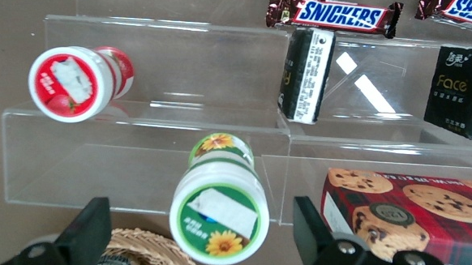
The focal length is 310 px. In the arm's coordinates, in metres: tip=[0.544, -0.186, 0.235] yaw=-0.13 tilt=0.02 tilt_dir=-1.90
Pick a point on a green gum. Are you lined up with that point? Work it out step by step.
Green gum: pixel (220, 210)
Going straight down, the gripper lands at: (204, 190)
Gap right in the image ≈ 0.009 m
Gap up in the image ≈ -0.012 m
Image right, in the arm's axes = (cos(yaw), sin(yaw)) = (cos(-0.13), sin(-0.13)) = (0.992, -0.130)
Image up, in the arm's axes = (-sin(yaw), cos(yaw)) = (0.130, 0.992)
Move = gap right · image right + gap up · image up = 0.009 · (0.992, -0.130) + (-0.012) · (0.130, 0.992) = (0.007, -0.013) m
Target = tip + move = (0.544, -0.186) + (0.007, -0.013) = (0.551, -0.199) m
Distance to move = √(0.007² + (-0.013)²) = 0.015 m
Lined up (within 0.02 m)? 0.015 < 0.02, so yes
